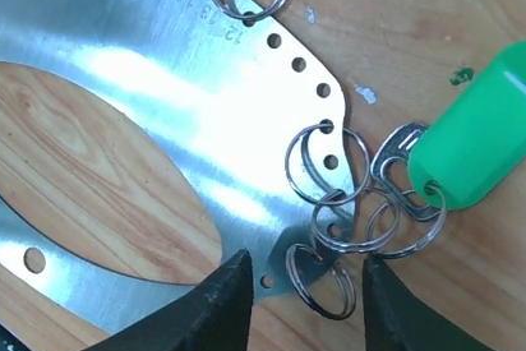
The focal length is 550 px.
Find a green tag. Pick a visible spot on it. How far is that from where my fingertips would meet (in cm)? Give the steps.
Where the fingertips would meet: at (306, 265), depth ≈ 14.9 cm
Green tag: at (511, 106), depth ≈ 13.3 cm
Forward = object depth − fingertip depth = 13.3 − 14.9 = -1.6 cm
Right of the fingertips ≈ 5.0 cm
Down from the fingertips ≈ -4.1 cm
Straight-line distance = √(forward² + right² + down²) = √((-1.6)² + 5.0² + (-4.1)²) = 6.7 cm
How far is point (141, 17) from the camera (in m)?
0.161
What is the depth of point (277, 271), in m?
0.161
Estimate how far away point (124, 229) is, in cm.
17.3
